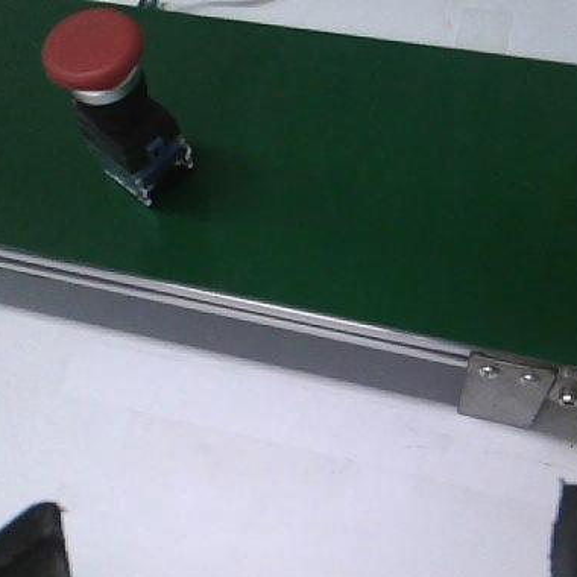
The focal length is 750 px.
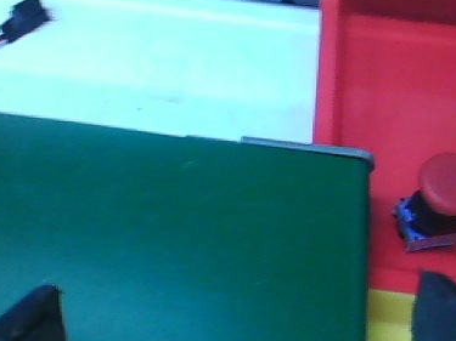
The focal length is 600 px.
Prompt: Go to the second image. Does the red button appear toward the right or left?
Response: Right.

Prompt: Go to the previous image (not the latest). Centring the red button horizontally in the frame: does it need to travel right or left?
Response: Right.

